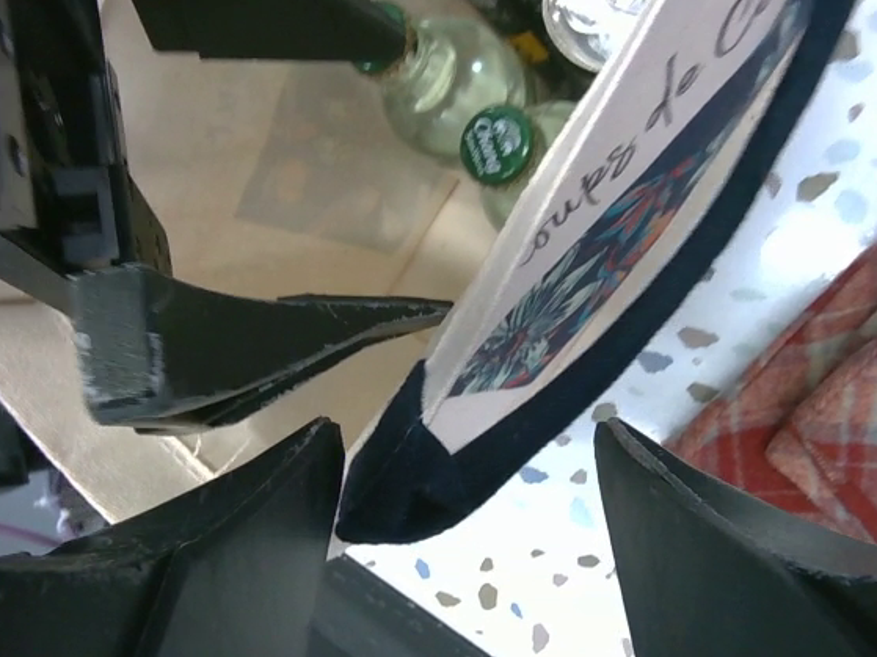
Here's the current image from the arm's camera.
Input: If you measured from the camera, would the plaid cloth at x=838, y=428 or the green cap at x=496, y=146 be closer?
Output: The green cap is in front.
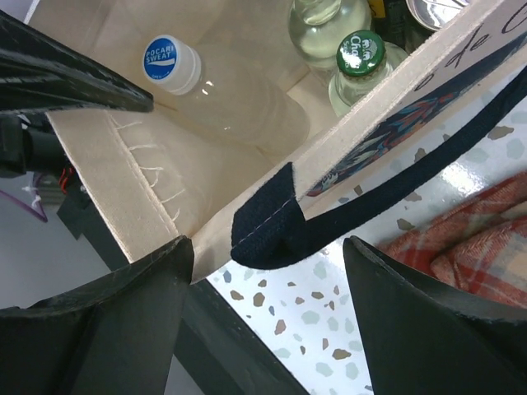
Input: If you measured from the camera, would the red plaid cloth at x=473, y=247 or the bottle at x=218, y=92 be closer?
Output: The bottle is in front.
